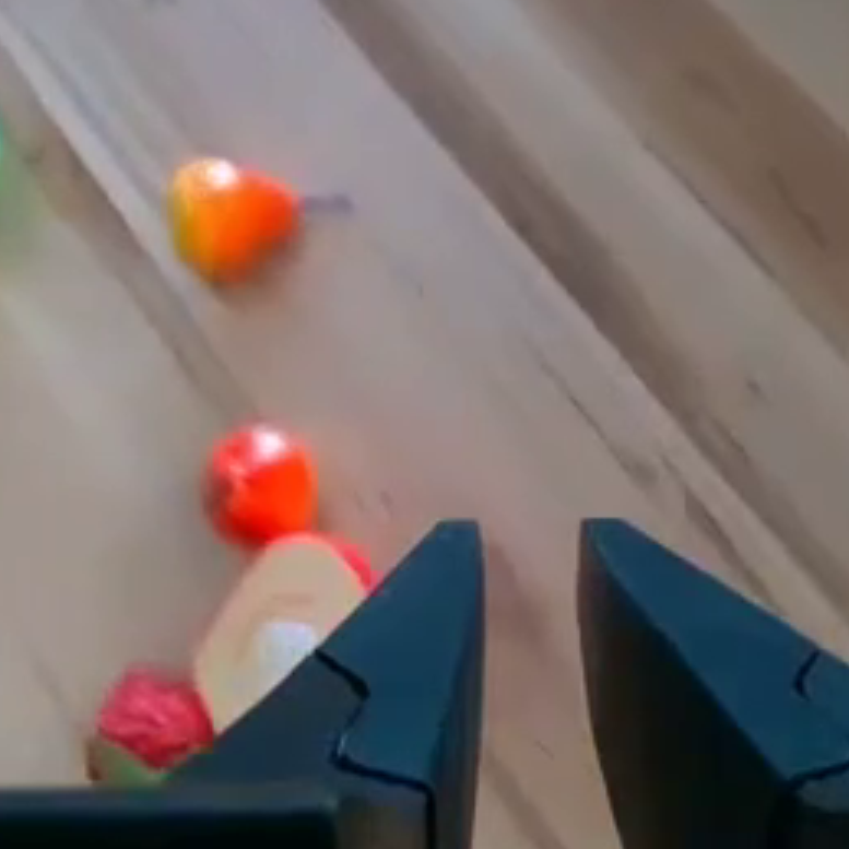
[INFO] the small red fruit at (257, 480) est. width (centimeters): 3
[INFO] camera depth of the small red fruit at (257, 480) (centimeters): 27
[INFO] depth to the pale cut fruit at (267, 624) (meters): 0.25
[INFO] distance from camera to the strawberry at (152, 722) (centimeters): 25
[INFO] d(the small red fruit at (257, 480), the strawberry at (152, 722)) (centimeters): 6
